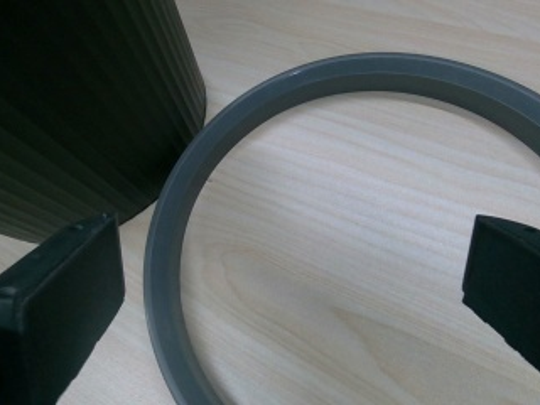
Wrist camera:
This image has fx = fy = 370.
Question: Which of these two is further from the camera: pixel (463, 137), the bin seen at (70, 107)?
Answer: Pixel (463, 137)

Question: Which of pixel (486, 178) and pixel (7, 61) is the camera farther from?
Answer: Pixel (486, 178)

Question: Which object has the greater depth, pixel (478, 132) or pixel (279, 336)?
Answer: Pixel (478, 132)

